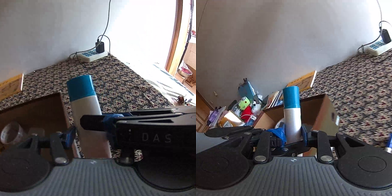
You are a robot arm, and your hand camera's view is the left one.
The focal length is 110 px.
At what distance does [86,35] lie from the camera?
2.025 ft

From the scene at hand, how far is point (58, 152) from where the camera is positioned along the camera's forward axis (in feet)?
0.22

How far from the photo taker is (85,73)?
21.02 inches

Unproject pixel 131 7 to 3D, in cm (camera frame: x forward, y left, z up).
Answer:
(59.5, -24.9, 65.8)

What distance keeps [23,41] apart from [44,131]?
1.644ft

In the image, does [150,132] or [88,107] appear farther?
[88,107]

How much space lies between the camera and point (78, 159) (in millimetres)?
62

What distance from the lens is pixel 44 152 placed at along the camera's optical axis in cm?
25.4

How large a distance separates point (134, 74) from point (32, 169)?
21.64 inches

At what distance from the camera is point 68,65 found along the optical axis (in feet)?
1.98

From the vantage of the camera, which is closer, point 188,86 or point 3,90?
point 3,90

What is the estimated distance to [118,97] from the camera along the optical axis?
1.375ft

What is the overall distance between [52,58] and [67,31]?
0.600 ft

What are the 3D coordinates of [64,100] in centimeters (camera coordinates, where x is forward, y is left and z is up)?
(41.2, 12.8, -0.9)

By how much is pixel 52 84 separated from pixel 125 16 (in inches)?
26.69

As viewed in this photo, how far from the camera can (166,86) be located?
65.2 centimetres

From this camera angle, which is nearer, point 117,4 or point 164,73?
point 117,4

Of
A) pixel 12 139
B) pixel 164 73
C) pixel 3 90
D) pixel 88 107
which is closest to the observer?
pixel 88 107

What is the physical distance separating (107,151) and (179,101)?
0.62 metres

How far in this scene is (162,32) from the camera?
2.866 feet

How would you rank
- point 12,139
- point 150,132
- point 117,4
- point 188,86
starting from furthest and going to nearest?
point 188,86 > point 117,4 > point 12,139 > point 150,132

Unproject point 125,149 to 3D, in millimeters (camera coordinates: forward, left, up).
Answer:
(72, -20, -36)

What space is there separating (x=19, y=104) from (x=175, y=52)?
1.59 metres
